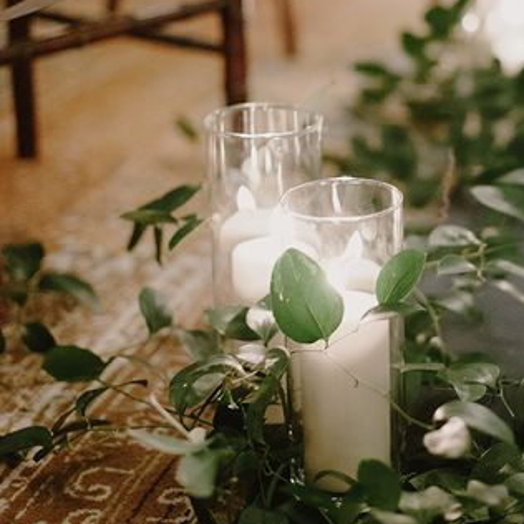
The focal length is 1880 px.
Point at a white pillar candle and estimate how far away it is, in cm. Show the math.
Position in the image: (345, 393)
Edge pixels: (334, 490), (368, 262)
Span in pixels = √((368 - 334)² + (490 - 262)²) = 231 px
Physical span ≈ 18.0 cm
Depth = focal length · physical span / span in pixels = 1880 · 18.0 / 231 = 146.5 cm
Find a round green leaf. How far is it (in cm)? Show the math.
Position in the image: (304, 299)
Edge pixels: (286, 251), (319, 339)
Span in pixels = √((319 - 286)² + (339 - 251)²) = 94 px
Physical span ≈ 7.1 cm
Depth = focal length · physical span / span in pixels = 1880 · 7.1 / 94 = 142.0 cm
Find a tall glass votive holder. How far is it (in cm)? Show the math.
Position in the image: (360, 337)
Edge pixels: (344, 486), (347, 178)
Span in pixels = √((347 - 344)² + (486 - 178)²) = 308 px
Physical span ≈ 24.4 cm
Depth = focal length · physical span / span in pixels = 1880 · 24.4 / 308 = 148.9 cm
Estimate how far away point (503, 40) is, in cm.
242.5
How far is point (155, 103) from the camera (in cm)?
257.3
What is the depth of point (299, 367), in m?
1.48
